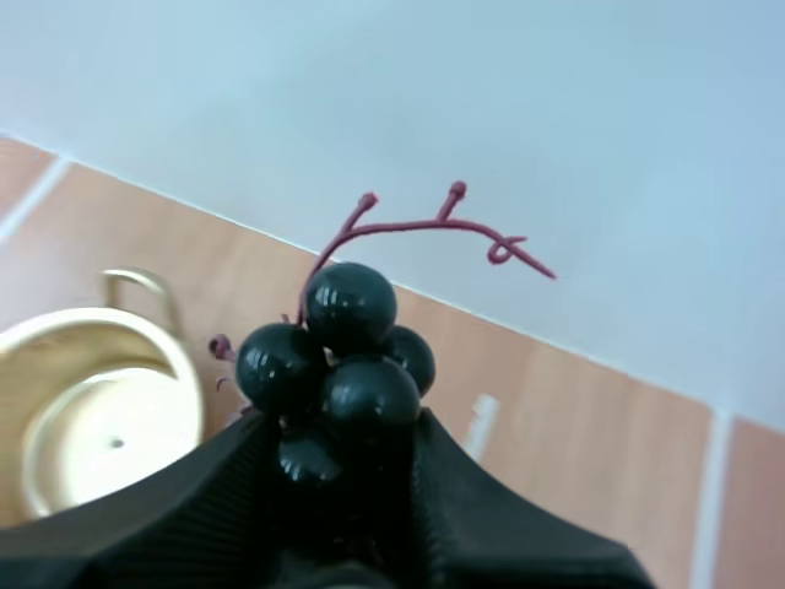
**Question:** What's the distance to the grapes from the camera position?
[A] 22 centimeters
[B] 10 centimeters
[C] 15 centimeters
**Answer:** B

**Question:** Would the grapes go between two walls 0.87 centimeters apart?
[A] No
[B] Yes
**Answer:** A

